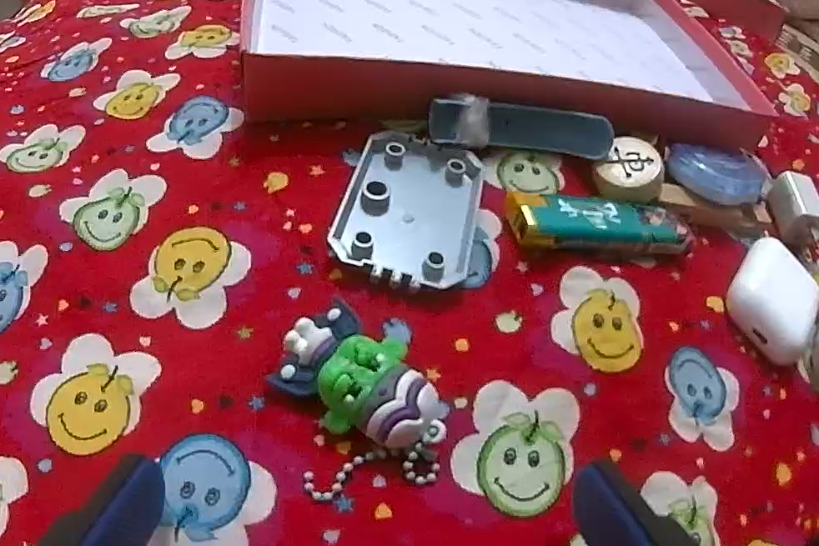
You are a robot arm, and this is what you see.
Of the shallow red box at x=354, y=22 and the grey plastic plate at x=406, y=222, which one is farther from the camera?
The shallow red box.
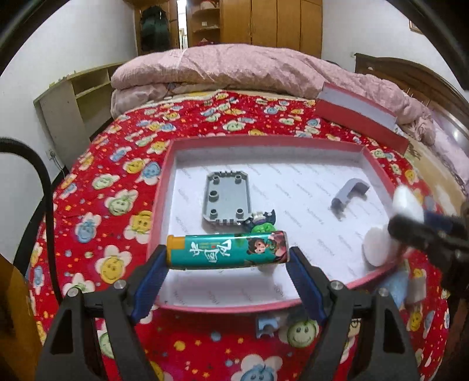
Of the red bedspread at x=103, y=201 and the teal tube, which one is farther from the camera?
The red bedspread.
